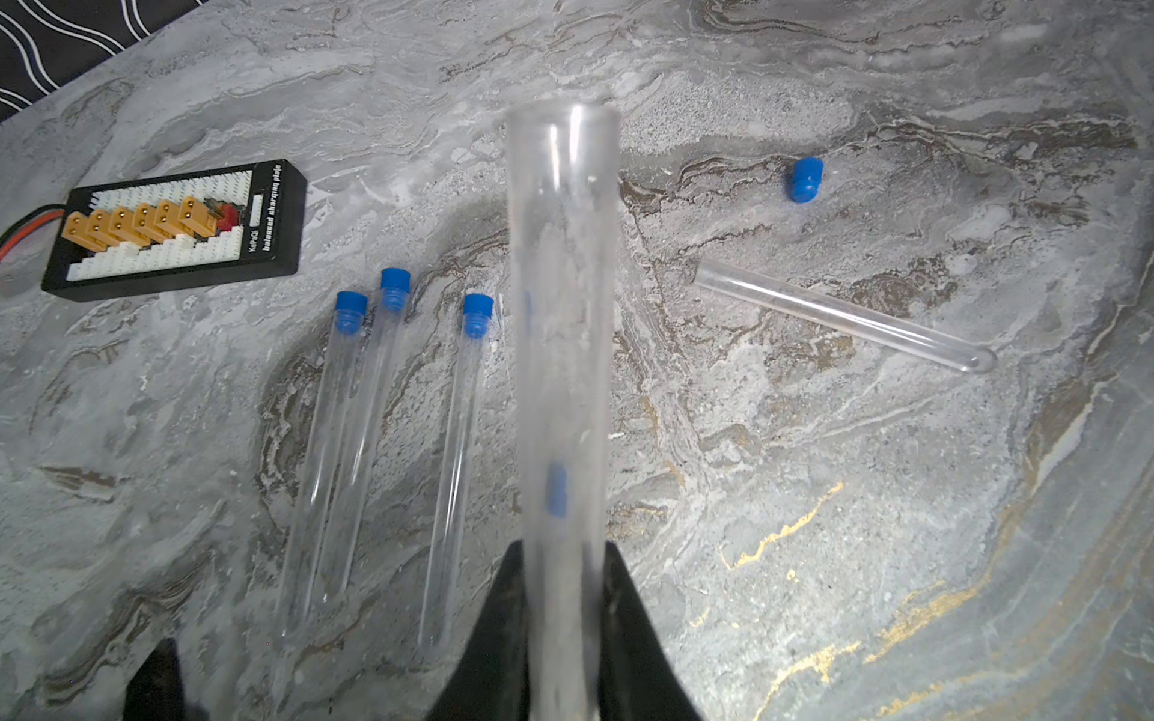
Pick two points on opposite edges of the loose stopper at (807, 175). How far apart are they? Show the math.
Actual size ≈ 2.7 cm
Edges: (805, 202), (809, 157)
Size in the image = √((809 − 805)² + (202 − 157)²) = 45 px
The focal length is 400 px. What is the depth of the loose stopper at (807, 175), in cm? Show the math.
Depth = focal length × actual size ÷ size in the image = 400 × 2.7 ÷ 45 = 24.0 cm
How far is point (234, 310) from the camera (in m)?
0.244
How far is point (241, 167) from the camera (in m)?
0.252
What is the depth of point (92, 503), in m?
0.213
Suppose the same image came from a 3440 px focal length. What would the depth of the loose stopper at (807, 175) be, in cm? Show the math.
Depth = focal length × actual size ÷ size in the image = 3440 × 2.7 ÷ 45 = 206.4 cm
